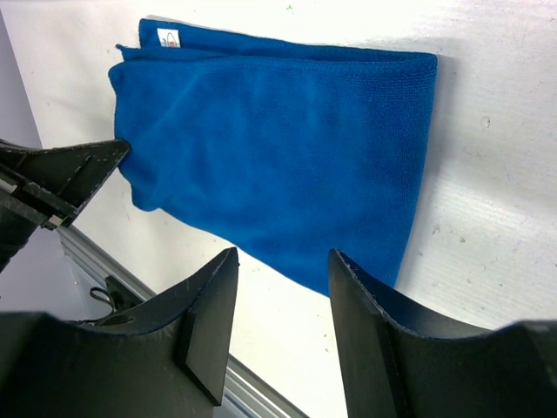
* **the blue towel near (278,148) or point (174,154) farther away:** point (174,154)
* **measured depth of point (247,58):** 22.8 cm
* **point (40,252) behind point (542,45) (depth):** 53.6 cm
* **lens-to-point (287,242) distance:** 26.2 cm
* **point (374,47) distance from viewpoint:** 18.3 cm
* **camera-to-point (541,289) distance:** 17.7 cm
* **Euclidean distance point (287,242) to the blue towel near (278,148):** 7.2 cm
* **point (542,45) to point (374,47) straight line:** 7.5 cm
